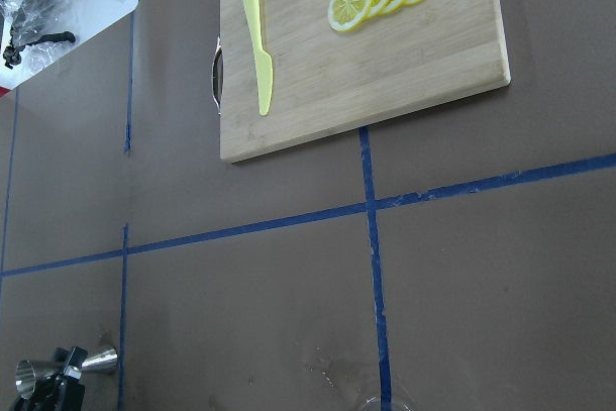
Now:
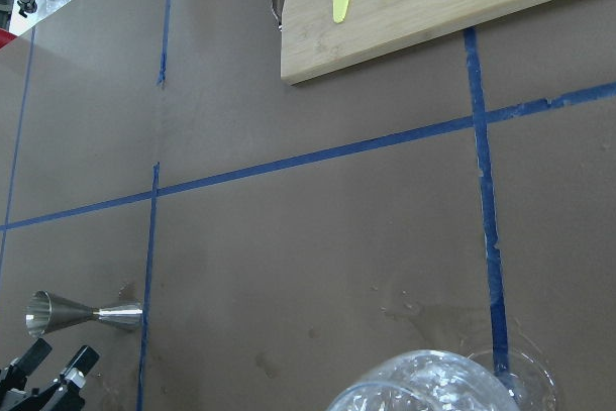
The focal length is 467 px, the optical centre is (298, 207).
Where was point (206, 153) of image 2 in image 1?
[165, 219]
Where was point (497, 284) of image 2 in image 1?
[383, 344]
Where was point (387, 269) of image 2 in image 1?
[305, 328]
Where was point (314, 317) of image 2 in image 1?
[252, 367]
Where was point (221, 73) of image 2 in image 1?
[176, 147]
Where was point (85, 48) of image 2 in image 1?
[62, 113]
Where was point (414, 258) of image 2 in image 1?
[325, 319]
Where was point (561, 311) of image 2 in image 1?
[428, 368]
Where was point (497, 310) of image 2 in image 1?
[384, 366]
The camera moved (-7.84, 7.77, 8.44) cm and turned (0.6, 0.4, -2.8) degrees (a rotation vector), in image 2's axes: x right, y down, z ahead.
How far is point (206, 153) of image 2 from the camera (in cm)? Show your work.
Match in image 1: (165, 219)
Lens distortion: small
With the camera's turn undone = (165, 219) rotated by (-0.6, -0.4, 2.8) degrees = (161, 217)
Shift in y = 217 - 153 = 64 px
Pixels from centre = 217 - 207 = 10 px
Depth = (focal length * move down - pixels from centre * move ahead) / shift = (467 * 7.77 - 10 * 8.44) / 64 = (3628.59 - 84.4) / 64 = 3544.19 / 64 = 55.4 cm
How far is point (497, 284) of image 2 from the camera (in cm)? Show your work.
Match in image 1: (383, 344)
Lens distortion: small
With the camera's turn undone = (383, 344) rotated by (-0.6, -0.4, 2.8) degrees = (373, 353)
Shift in x = 373 - 497 = -124 px
Pixels from centre = 373 - 298 = 75 px
Depth = (focal length * move right - pixels from centre * move ahead) / shift = (467 * (-7.84) - 75 * 8.44) / (-124) = (-3661.28 - 633) / (-124) = -4294.28 / (-124) = 34.6 cm
